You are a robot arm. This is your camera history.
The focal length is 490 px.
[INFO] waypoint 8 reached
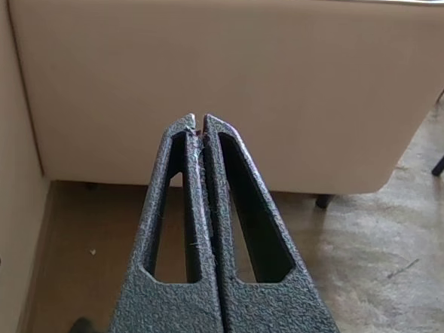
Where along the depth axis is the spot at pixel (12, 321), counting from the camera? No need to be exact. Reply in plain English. Along the camera's viewing axis, the spot at pixel (12, 321) is 95 centimetres out.
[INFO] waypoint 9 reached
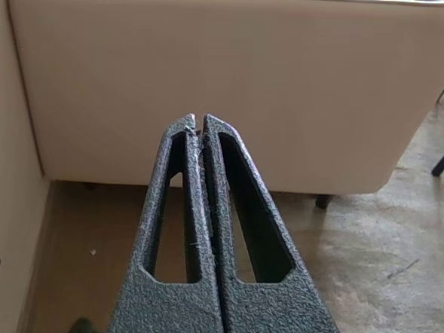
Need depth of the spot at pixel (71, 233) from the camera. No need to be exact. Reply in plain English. The spot at pixel (71, 233) lies at roughly 126 centimetres from the camera.
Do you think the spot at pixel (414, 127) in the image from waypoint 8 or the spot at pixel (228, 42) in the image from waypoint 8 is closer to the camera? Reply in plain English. Between the spot at pixel (414, 127) in the image from waypoint 8 and the spot at pixel (228, 42) in the image from waypoint 8, the lens is nearest to the spot at pixel (228, 42) in the image from waypoint 8.
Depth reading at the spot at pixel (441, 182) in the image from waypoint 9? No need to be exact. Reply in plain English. The picture puts the spot at pixel (441, 182) in the image from waypoint 9 at a depth of 157 centimetres.
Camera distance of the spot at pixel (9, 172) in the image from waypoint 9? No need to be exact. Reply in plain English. Judging by eye, the spot at pixel (9, 172) in the image from waypoint 9 is 88 centimetres from the camera.
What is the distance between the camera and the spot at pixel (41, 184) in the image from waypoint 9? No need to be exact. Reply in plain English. Measured from the camera, the spot at pixel (41, 184) in the image from waypoint 9 is 117 centimetres away.
